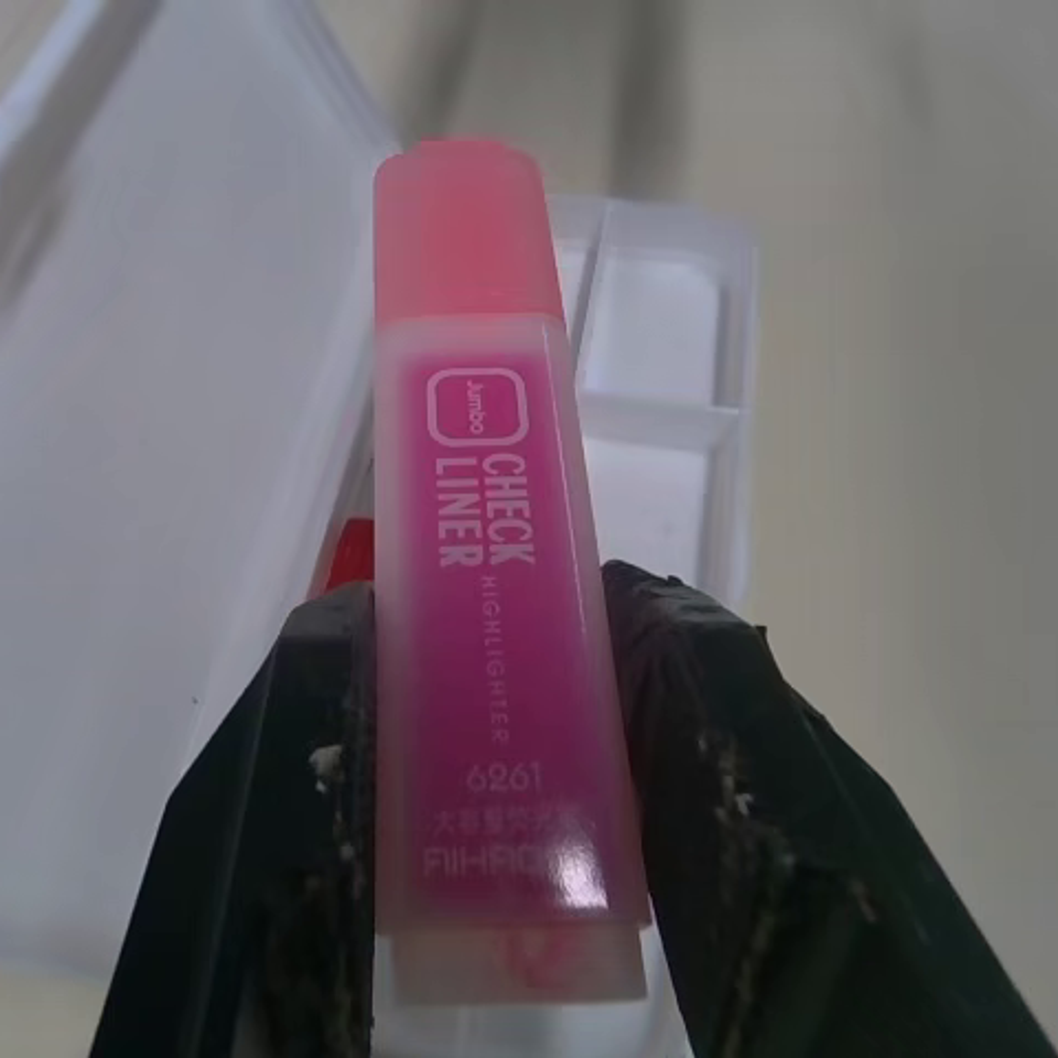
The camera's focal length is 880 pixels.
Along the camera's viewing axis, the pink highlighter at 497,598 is 9.2 cm out.
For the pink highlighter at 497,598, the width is 2.4 cm.
